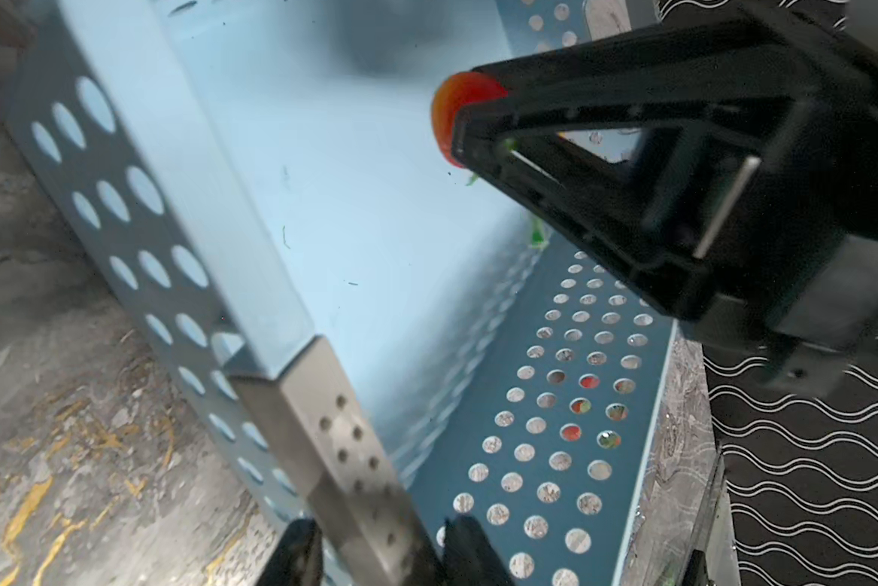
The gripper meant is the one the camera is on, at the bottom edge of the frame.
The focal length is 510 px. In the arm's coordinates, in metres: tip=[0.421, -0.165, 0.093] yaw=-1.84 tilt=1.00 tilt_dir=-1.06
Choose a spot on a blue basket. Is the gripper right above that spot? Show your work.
Blue basket: at (266, 139)
Going straight down, the gripper lands at: (382, 547)
Offset right in the picture: about 0.016 m, after correcting for the viewing angle (in raw pixels, the point is left of the landing spot)
Offset up in the picture: about 0.100 m
Picture right, in the arm's axes = (cos(yaw), sin(yaw)) = (cos(-1.84), sin(-1.84)) = (-0.266, -0.964)
Picture up, in the arm's axes = (-sin(yaw), cos(yaw)) = (0.964, -0.266)
Move = offset right * picture right + offset up * picture up = 0.016 * (-0.266, -0.964) + 0.100 * (0.964, -0.266) = (0.092, -0.042) m
Target = tip + move = (0.421, -0.165) + (0.092, -0.042) = (0.513, -0.207) m
Distance to move = sqrt(0.092^2 + (-0.042)^2) = 0.101 m
Lined up (within 0.02 m)? 0.101 >= 0.02, so no
